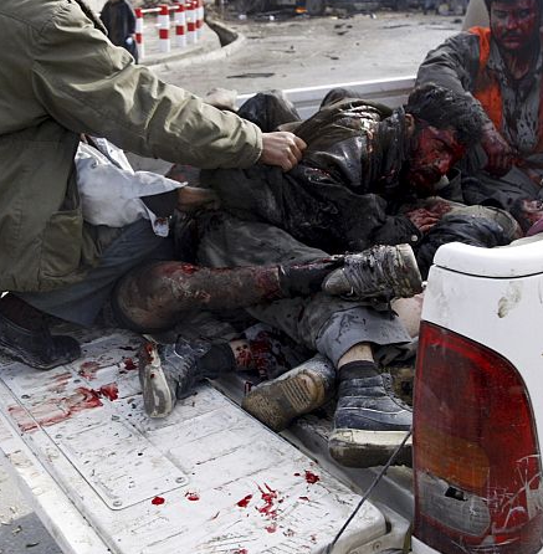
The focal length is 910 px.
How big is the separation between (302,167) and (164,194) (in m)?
0.50

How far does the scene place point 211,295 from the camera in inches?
120

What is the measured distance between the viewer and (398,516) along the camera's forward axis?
211 cm

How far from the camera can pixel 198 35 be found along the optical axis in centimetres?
2207

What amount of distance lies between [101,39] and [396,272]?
1172 millimetres

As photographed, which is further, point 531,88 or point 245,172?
point 531,88

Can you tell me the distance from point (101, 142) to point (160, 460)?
132 cm

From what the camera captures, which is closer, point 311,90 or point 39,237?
point 39,237

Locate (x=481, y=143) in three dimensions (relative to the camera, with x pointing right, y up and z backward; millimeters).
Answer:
(910, 578, -3848)

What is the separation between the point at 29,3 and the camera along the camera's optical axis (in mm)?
2784

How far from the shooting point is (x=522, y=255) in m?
1.73

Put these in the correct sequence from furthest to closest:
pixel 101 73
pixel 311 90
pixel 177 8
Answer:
1. pixel 177 8
2. pixel 311 90
3. pixel 101 73

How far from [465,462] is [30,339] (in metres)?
1.64

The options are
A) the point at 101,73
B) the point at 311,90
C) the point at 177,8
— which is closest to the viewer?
the point at 101,73

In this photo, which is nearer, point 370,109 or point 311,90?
point 370,109

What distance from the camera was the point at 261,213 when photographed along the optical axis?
128 inches

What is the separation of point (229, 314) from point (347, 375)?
0.79 m

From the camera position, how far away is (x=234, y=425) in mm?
2539

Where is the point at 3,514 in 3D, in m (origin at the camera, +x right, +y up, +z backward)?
(-1.06, -0.94, -3.76)

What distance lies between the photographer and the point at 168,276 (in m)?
3.12

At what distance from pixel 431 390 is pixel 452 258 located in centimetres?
29

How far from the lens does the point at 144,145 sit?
284 cm

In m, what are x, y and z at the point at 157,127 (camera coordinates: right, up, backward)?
(-0.35, 0.47, -2.83)
